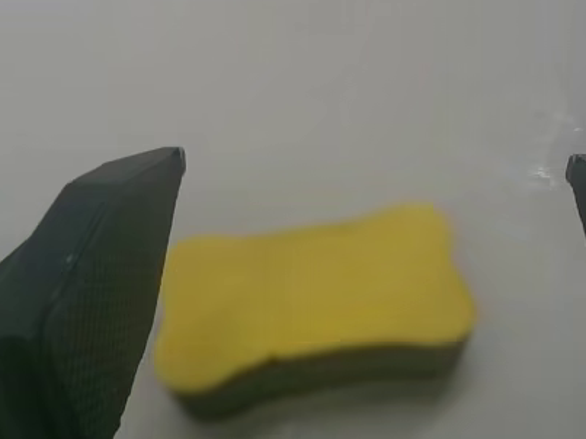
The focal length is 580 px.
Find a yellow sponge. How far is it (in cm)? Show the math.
Location: (313, 300)
Opposite edges: (294, 229), (324, 386)
Size in the image = √((324 − 294)² + (386 − 229)²) = 160 px
Real size ≈ 3.5 cm
Depth = focal length × real size / size in the image = 580 × 3.5 / 160 = 12.7 cm
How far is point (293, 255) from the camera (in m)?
0.131
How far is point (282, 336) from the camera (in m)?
0.120
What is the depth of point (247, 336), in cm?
12.0
